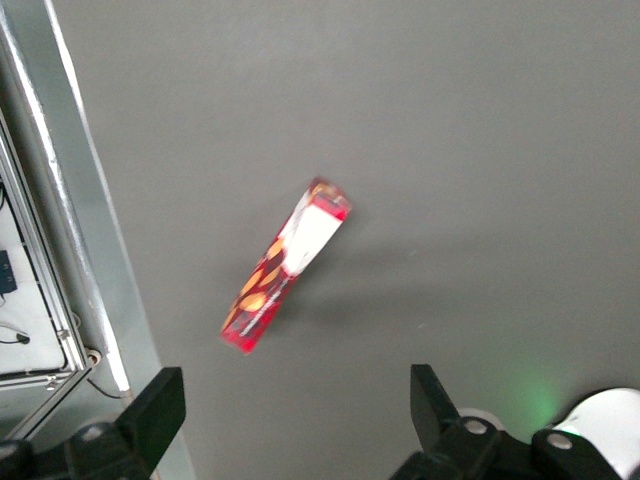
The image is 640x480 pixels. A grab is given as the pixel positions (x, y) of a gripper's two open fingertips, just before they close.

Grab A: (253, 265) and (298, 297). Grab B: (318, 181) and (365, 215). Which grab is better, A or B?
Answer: A

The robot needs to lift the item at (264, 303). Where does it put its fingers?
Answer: [[259, 246], [319, 275]]

